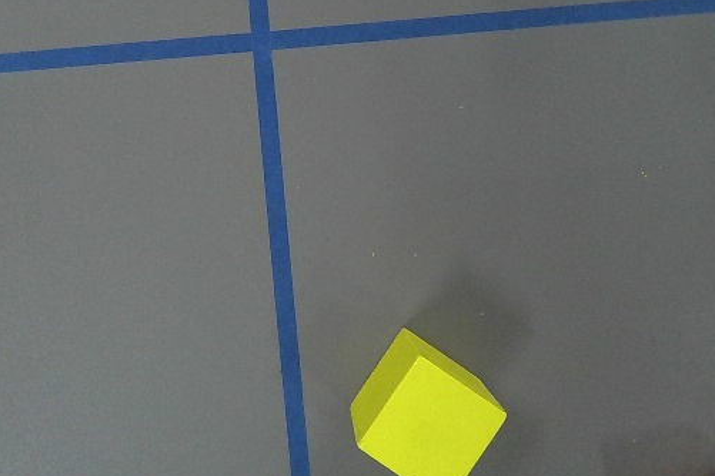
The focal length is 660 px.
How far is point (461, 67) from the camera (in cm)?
34.8
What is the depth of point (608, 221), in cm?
34.9
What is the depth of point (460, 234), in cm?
34.7
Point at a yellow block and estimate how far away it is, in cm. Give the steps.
Location: (428, 415)
Edges: (367, 378), (481, 455)
Apparent span = sqrt((481 - 367)^2 + (455 - 378)^2) = 138 px
Physical span: about 6.6 cm
Depth = focal length * physical span / apparent span = 660 * 6.6 / 138 = 31.6 cm
